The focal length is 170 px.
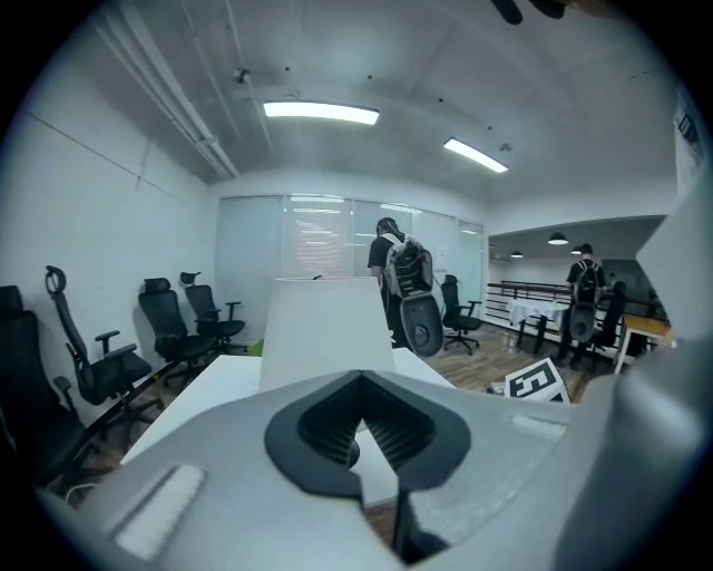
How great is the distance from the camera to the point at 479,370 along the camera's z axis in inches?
63.48

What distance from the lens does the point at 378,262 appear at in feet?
3.928

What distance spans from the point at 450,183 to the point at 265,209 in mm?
3349

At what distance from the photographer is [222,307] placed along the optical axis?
214.4 cm

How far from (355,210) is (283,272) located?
1.454 meters

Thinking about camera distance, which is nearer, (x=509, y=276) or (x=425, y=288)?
(x=425, y=288)

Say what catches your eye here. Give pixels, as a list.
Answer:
- shade [323,330]

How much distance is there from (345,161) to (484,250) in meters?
3.307

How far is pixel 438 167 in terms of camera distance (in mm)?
2628

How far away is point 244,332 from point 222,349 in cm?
43.8

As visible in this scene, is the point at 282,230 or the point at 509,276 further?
the point at 509,276

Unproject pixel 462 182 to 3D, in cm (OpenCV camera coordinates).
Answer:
(215.8, -215.4, 280.7)

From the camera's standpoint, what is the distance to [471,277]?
123.19 inches

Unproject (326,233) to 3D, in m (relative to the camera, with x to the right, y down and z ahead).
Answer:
(-0.466, -0.795, 2.428)

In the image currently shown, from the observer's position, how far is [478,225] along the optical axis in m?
3.067

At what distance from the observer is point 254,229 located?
2.185 m

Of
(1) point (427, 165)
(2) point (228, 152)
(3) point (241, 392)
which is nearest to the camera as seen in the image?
(3) point (241, 392)

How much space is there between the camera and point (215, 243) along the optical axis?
2.062 meters
